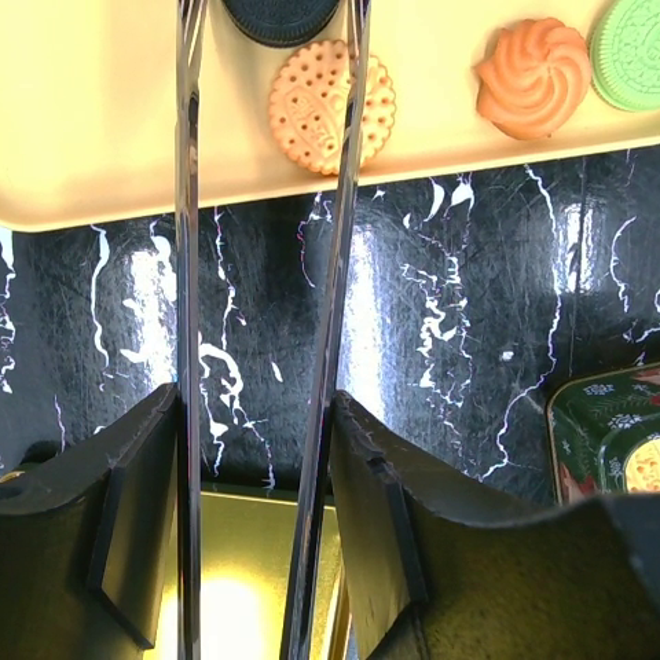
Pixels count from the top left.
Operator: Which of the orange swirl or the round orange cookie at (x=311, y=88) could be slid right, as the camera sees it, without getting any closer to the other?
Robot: The orange swirl.
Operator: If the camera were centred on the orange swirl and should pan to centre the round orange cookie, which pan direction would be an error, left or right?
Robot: Right.
